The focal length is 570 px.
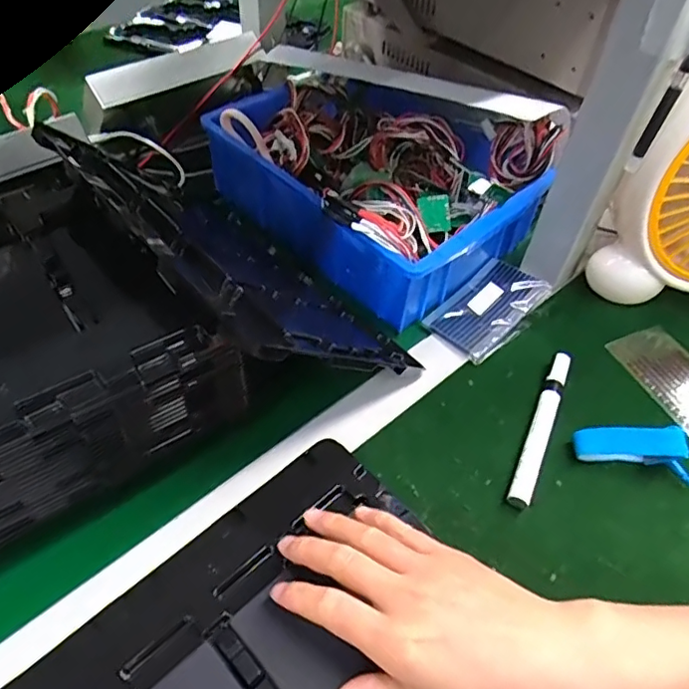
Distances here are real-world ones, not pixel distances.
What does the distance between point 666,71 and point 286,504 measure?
37.9 centimetres

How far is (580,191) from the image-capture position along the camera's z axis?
461mm

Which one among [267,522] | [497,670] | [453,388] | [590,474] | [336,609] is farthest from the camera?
[453,388]

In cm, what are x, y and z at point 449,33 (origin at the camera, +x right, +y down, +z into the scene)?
(11.0, -32.5, 59.5)

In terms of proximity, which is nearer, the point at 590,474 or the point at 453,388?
the point at 590,474

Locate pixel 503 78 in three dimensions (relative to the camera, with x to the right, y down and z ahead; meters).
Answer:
(0.160, -0.269, 0.575)

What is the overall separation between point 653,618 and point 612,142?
0.32m

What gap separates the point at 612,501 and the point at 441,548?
155mm

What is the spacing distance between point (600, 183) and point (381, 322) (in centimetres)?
20.8

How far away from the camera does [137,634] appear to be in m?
0.33

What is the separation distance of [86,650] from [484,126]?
19.97 inches

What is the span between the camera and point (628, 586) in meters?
0.37

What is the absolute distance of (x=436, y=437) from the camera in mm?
431

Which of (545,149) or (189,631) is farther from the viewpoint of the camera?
(545,149)

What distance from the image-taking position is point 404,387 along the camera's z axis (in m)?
0.46

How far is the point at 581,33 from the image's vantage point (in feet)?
1.62

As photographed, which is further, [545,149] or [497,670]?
[545,149]

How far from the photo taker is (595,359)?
1.579 ft

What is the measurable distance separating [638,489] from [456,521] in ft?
0.46

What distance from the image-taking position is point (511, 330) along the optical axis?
19.67 inches

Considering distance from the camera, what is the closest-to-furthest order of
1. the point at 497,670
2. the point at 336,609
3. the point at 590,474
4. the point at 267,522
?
the point at 497,670, the point at 336,609, the point at 267,522, the point at 590,474

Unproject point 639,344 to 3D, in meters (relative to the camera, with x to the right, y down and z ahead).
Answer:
(0.263, 0.000, 0.507)

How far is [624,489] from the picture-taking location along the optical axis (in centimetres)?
41.4
